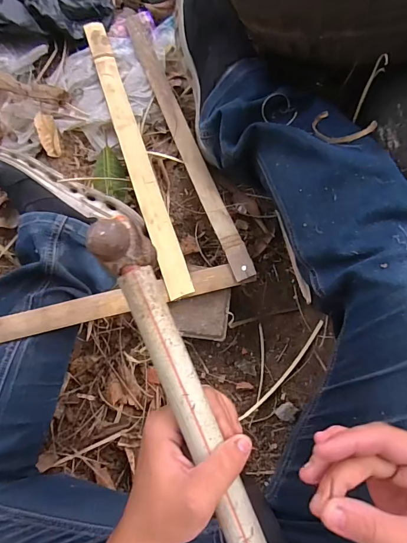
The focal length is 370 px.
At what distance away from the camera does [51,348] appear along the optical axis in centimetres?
48.7

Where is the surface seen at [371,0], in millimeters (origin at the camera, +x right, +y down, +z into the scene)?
(155, -249, 340)

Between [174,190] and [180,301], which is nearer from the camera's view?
[180,301]

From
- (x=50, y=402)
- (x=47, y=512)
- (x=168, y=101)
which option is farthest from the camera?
(x=168, y=101)

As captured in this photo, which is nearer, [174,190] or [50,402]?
[50,402]

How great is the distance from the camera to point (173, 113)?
59.1 centimetres

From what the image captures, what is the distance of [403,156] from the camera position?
39.8cm

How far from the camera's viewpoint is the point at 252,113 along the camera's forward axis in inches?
18.03

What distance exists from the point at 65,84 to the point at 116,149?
17.6 centimetres

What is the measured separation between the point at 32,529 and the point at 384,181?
519 millimetres

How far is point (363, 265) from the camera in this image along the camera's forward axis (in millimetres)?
348

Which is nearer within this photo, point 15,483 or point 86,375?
point 15,483

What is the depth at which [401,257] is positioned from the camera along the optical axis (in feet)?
1.10

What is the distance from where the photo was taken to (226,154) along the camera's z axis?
0.49 m

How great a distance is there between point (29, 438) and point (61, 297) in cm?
17.7

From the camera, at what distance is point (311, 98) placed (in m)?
0.48

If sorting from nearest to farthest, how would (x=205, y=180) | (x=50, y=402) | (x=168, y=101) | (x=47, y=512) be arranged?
(x=47, y=512) < (x=50, y=402) < (x=205, y=180) < (x=168, y=101)

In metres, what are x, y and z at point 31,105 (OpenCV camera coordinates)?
(-0.289, -0.278, 0.622)

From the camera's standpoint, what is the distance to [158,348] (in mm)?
252

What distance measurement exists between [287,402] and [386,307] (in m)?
0.26

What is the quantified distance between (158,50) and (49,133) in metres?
0.23

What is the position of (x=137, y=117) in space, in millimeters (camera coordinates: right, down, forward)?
(-108, -253, 608)

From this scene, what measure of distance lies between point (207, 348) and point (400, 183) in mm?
336
